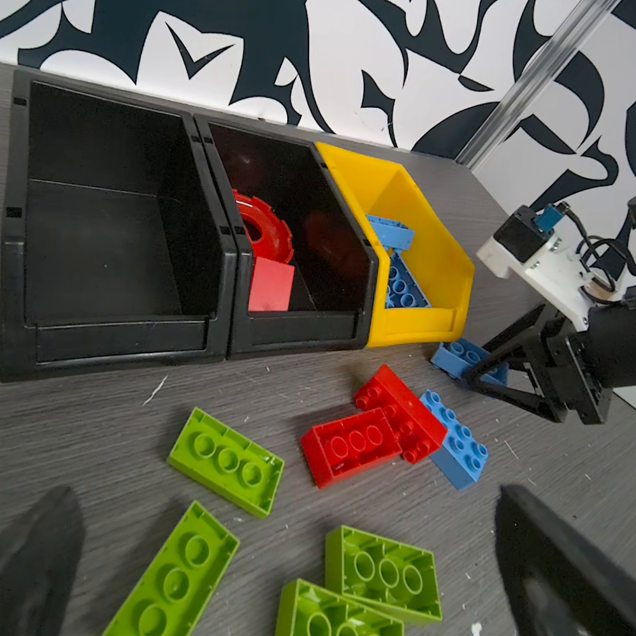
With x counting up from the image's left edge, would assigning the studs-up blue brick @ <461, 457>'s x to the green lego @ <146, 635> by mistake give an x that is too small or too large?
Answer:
Too large.
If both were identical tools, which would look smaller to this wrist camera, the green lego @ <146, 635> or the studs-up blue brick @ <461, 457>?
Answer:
The studs-up blue brick.
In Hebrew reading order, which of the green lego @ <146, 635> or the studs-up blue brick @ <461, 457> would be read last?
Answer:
The green lego.
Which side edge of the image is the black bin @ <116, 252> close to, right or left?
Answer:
Left.
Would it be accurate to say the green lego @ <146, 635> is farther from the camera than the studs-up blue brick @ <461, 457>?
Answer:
No.
